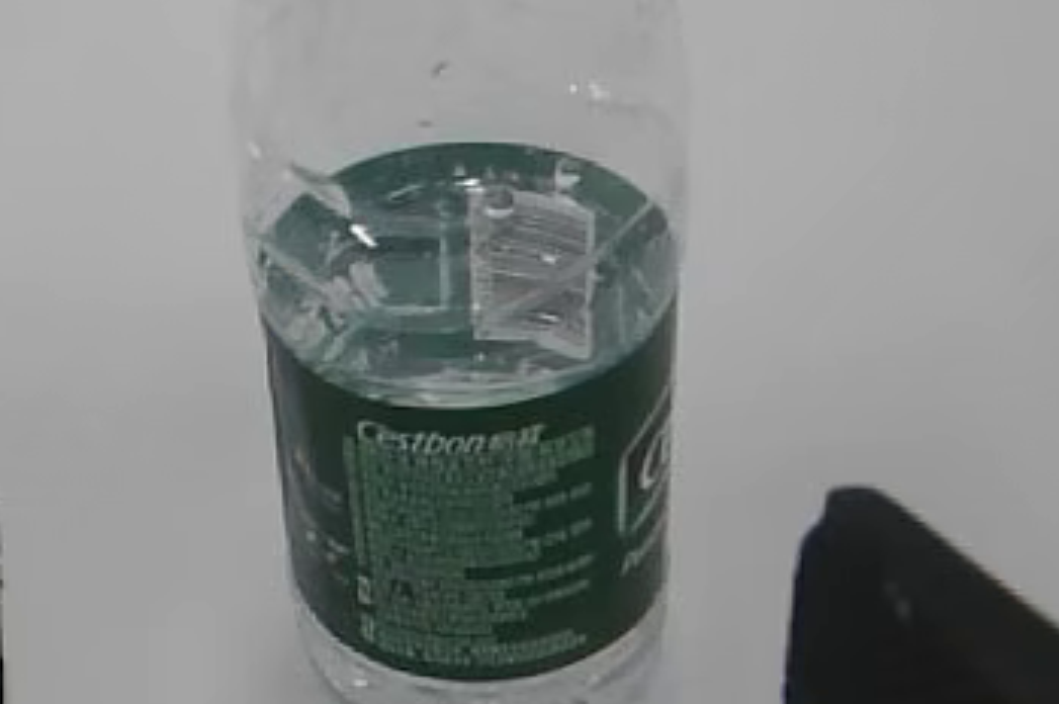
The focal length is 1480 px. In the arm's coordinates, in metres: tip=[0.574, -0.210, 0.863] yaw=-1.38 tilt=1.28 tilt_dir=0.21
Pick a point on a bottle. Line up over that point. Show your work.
Bottle: at (462, 92)
Spot straight below the gripper: below the picture
Error right in the picture ≈ 0.010 m
Error up in the picture ≈ 0.067 m
Picture right, in the arm's axes = (cos(yaw), sin(yaw)) = (cos(-1.38), sin(-1.38)) = (0.190, -0.982)
Picture up, in the arm's axes = (-sin(yaw), cos(yaw)) = (0.982, 0.190)
Move = error right * picture right + error up * picture up = 0.010 * (0.190, -0.982) + 0.067 * (0.982, 0.190) = (0.068, 0.003) m
Target = tip + move = (0.574, -0.210) + (0.068, 0.003) = (0.642, -0.207) m
Length of the move = sqrt(0.068^2 + 0.003^2) = 0.068 m
Lined up already (within 0.02 m)? 0.068 >= 0.02, so no
